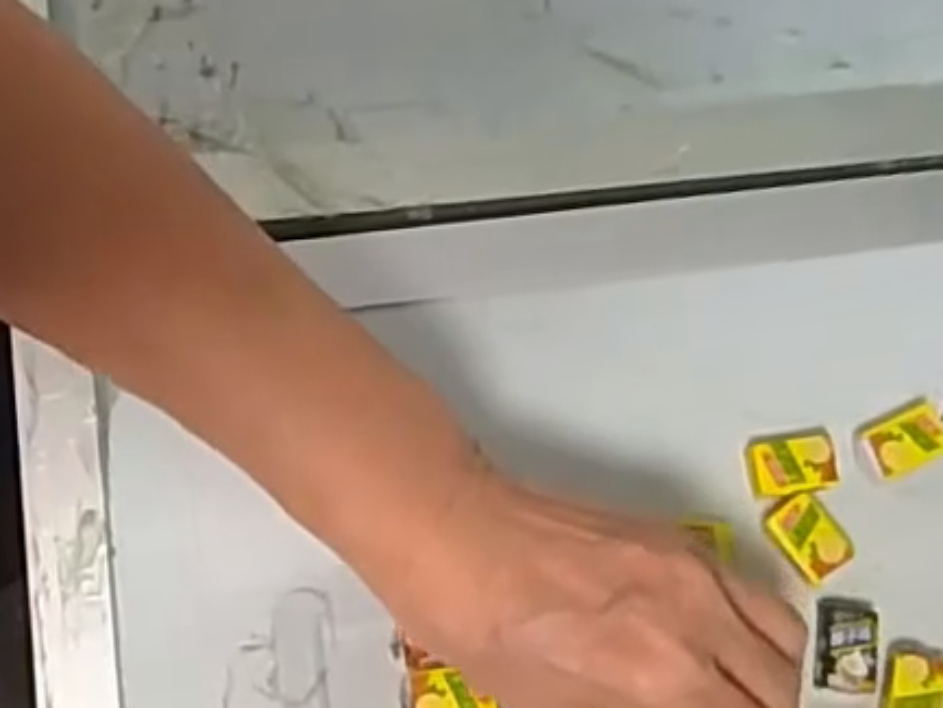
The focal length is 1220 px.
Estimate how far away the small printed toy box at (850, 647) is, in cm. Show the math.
Opposite edges: (849, 597), (844, 698)
Physical span ≈ 3.0 cm
Span in pixels = √((849 - 844)² + (698 - 597)²) = 101 px
Depth = focal length × physical span / span in pixels = 1220 × 3.0 / 101 = 36.2 cm
